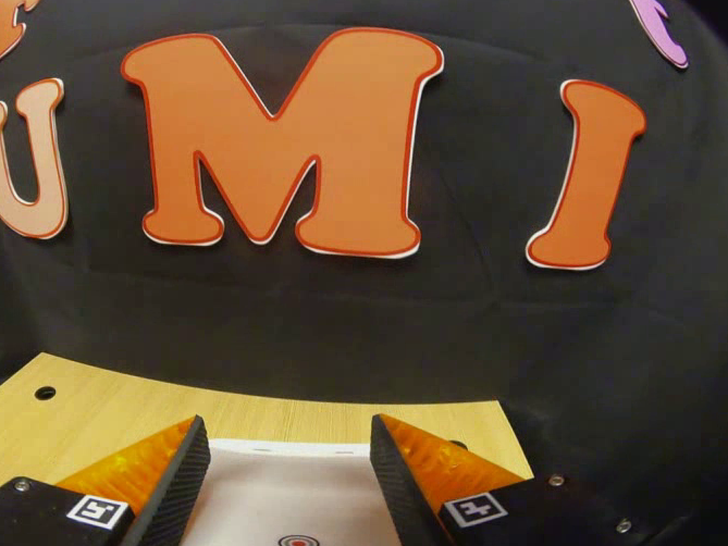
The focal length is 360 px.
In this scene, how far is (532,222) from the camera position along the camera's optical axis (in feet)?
1.33

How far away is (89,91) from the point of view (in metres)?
0.27

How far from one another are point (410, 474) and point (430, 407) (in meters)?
0.59

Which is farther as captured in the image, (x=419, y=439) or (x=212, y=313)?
(x=212, y=313)

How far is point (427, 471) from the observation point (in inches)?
3.94

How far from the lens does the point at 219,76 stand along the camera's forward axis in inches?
11.21

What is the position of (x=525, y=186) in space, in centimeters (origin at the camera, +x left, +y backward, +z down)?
(-20.0, -37.8, -11.4)

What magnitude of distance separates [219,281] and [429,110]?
1.155 ft

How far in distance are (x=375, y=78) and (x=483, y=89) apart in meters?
0.12

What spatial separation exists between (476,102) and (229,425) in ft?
2.18

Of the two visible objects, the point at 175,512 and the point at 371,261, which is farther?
the point at 371,261

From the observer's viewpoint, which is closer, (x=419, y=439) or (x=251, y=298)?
(x=419, y=439)

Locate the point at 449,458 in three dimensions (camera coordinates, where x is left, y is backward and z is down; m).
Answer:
(-0.035, -0.108, 0.075)

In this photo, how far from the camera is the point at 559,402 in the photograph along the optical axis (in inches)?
23.39

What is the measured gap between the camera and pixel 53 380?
486 mm

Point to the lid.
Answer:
(288,515)

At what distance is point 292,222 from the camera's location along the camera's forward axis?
38.9 cm

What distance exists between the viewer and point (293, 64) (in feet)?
0.95
